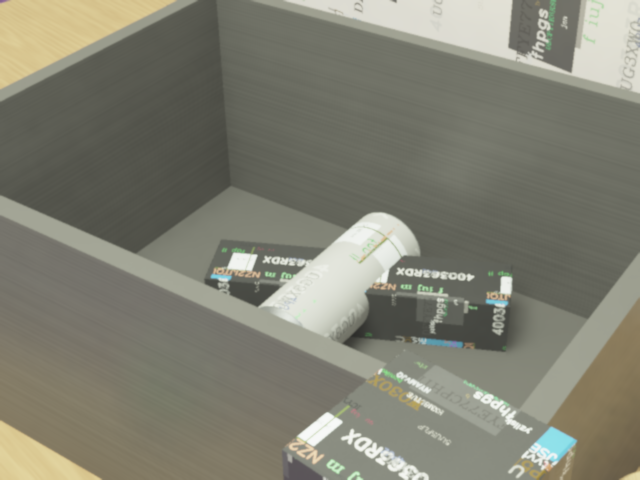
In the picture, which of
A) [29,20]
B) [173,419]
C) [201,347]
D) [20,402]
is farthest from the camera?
[29,20]

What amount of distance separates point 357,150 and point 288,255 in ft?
0.332

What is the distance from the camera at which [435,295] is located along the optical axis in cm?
69.1

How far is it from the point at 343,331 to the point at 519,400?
0.385 feet

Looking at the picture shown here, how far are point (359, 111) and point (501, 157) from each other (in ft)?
0.364

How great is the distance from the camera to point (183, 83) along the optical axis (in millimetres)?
784

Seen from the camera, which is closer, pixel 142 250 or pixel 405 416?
pixel 405 416

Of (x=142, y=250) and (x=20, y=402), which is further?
(x=142, y=250)

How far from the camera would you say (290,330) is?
46.6 cm

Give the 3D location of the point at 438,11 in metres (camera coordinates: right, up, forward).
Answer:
(0.122, 0.236, 1.109)

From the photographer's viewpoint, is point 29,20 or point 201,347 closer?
point 201,347

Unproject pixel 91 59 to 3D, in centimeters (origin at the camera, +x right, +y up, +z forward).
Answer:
(-14.8, 11.7, 69.8)

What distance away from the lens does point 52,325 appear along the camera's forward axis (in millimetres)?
569

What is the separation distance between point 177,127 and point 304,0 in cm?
52.4

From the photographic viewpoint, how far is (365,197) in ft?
2.609

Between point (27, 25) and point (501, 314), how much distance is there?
0.695 m

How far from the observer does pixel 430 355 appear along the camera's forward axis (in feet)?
2.304

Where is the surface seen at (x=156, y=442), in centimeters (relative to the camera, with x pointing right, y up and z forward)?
(-8.6, -10.6, 56.5)

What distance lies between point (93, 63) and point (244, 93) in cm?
14.6

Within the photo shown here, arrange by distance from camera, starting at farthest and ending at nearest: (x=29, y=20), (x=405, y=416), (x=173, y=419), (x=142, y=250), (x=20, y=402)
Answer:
(x=29, y=20)
(x=142, y=250)
(x=20, y=402)
(x=173, y=419)
(x=405, y=416)

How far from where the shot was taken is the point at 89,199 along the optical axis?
2.427ft

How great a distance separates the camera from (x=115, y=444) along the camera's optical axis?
593 mm

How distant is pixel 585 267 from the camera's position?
2.328ft
